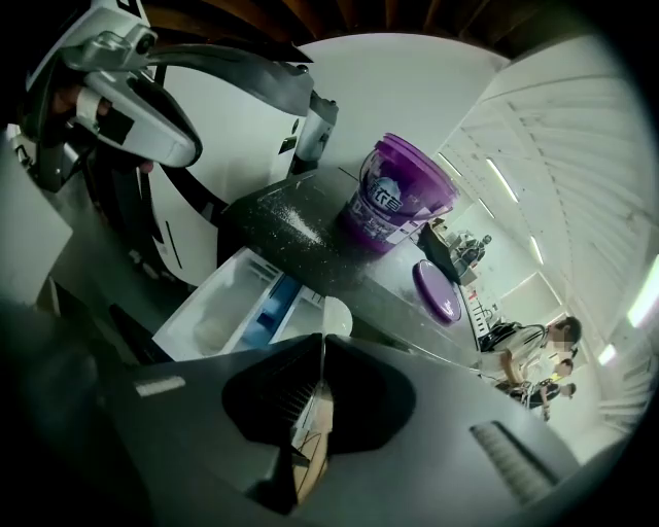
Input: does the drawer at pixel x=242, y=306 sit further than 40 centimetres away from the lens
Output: No
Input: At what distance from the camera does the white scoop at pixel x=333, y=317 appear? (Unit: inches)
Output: About 4.9 inches
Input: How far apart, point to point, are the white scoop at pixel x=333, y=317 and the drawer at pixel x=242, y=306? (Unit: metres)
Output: About 0.141 metres
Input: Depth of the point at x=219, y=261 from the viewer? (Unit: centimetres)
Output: About 21.7 centimetres
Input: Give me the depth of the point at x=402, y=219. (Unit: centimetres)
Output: About 22.3 centimetres
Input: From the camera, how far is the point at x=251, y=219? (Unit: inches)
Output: About 6.9 inches
